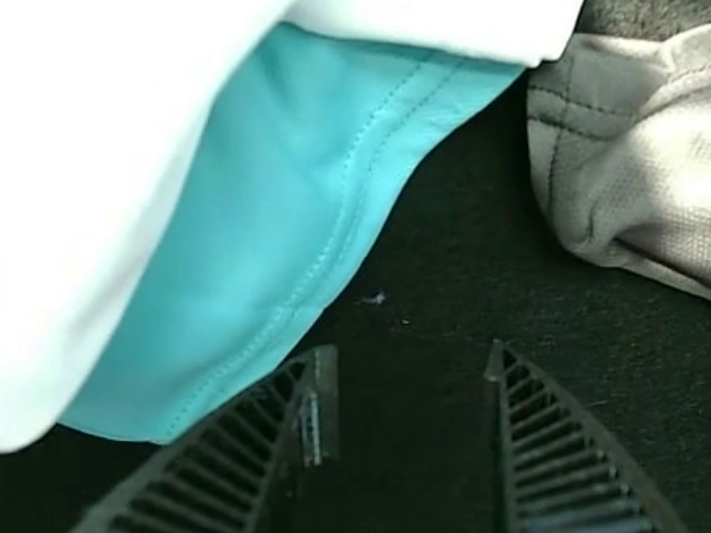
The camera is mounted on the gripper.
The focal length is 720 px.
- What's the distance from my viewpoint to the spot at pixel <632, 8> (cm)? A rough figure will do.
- Somewhere near 16 cm.
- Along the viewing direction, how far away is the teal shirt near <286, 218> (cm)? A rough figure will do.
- About 15 cm from the camera.
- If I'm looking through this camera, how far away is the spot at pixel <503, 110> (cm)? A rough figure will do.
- 17 cm or so.
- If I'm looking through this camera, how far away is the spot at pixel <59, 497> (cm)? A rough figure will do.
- 24 cm from the camera.
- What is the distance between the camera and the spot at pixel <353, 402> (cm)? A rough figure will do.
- It's roughly 22 cm from the lens.
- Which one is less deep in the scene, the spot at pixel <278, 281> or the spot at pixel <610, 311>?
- The spot at pixel <278, 281> is nearer the lens.
